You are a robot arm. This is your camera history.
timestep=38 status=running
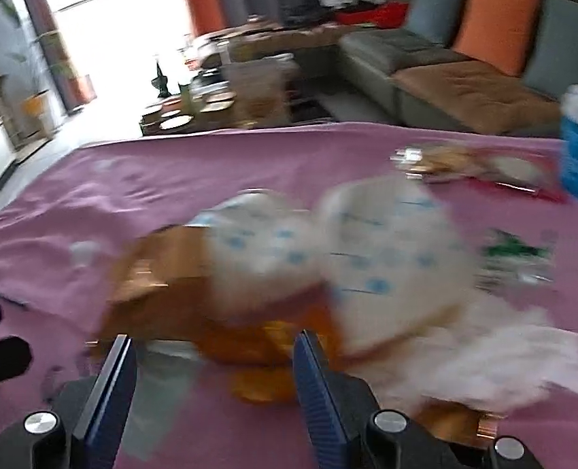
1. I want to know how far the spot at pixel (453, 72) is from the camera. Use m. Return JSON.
{"estimate_m": 1.46}
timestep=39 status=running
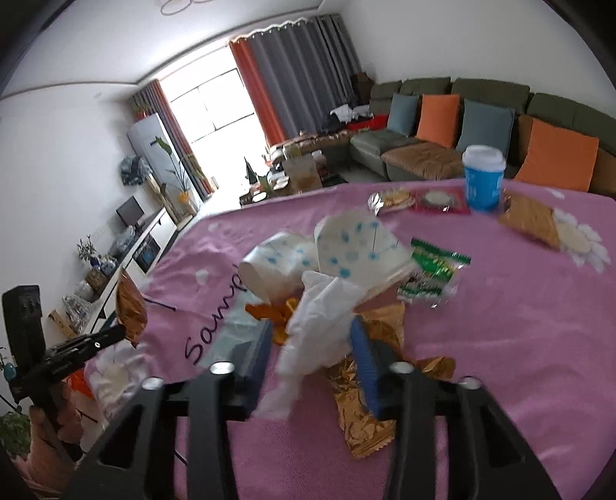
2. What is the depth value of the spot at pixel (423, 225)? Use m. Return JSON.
{"estimate_m": 0.25}
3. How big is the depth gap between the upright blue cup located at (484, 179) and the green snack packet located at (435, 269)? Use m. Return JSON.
{"estimate_m": 0.04}
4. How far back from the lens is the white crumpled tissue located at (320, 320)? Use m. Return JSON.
{"estimate_m": 0.12}
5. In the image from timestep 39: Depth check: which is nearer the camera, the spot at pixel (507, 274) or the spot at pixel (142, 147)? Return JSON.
{"estimate": "spot at pixel (507, 274)"}
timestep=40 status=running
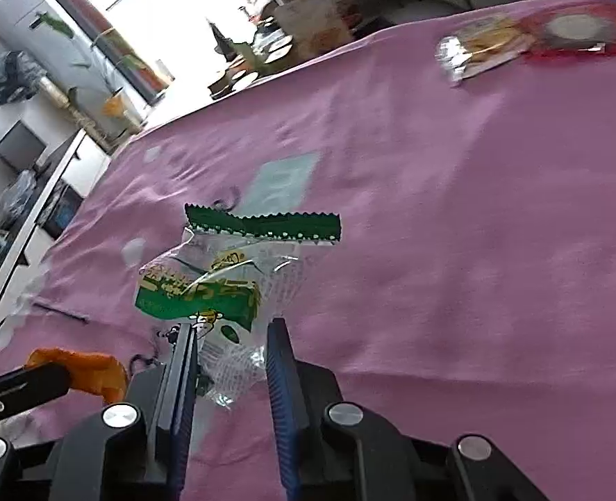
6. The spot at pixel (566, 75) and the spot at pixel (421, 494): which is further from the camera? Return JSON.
{"estimate": "spot at pixel (566, 75)"}
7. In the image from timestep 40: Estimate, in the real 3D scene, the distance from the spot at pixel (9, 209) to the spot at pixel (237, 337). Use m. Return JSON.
{"estimate_m": 2.55}
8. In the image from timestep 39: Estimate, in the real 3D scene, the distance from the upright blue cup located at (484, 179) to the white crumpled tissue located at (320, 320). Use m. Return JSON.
{"estimate_m": 0.25}
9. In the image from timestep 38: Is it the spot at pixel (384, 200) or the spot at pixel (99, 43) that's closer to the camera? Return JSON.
{"estimate": "spot at pixel (384, 200)"}
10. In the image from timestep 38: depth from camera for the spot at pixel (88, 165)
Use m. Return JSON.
{"estimate_m": 0.43}
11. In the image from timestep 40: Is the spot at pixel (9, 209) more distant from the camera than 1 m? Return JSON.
{"estimate": true}
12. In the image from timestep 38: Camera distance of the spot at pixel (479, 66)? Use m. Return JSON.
{"estimate_m": 1.49}
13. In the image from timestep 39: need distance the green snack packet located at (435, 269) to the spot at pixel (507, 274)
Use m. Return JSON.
{"estimate_m": 0.08}
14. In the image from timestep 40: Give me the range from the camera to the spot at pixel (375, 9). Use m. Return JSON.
{"estimate_m": 2.01}
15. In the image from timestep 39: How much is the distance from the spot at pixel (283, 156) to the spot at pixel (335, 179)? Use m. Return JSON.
{"estimate_m": 1.14}
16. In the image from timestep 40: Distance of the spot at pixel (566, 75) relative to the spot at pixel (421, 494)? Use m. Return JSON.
{"estimate_m": 0.22}
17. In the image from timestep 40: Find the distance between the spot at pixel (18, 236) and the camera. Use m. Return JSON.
{"estimate_m": 1.80}
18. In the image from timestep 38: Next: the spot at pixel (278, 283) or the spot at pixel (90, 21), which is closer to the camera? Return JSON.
{"estimate": "spot at pixel (278, 283)"}
